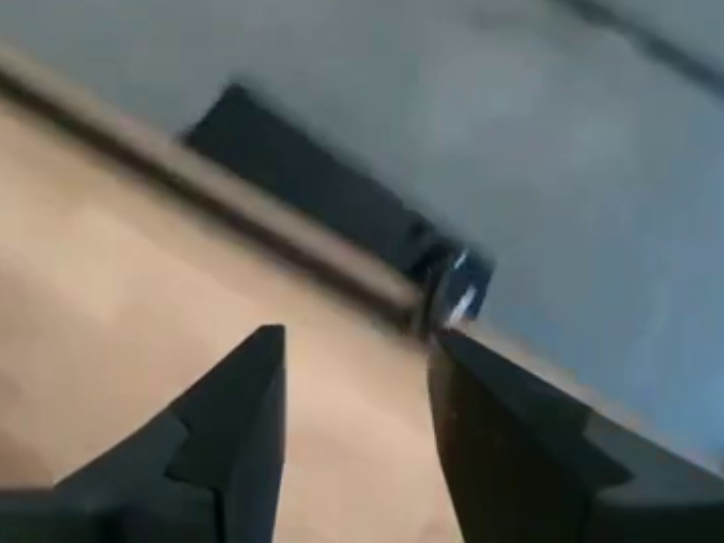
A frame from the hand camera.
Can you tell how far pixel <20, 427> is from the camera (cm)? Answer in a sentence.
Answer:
The picture puts pixel <20, 427> at a depth of 40.9 centimetres.
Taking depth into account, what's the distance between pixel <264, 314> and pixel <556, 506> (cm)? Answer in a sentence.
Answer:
Pixel <264, 314> and pixel <556, 506> sit about 41.4 centimetres from each other.
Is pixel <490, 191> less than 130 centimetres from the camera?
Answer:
no
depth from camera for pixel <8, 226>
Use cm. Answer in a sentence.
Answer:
The distance from the camera to pixel <8, 226> comes out to 43.9 centimetres.
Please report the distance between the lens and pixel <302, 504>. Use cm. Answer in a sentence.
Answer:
In camera coordinates, pixel <302, 504> has a depth of 44.4 centimetres.
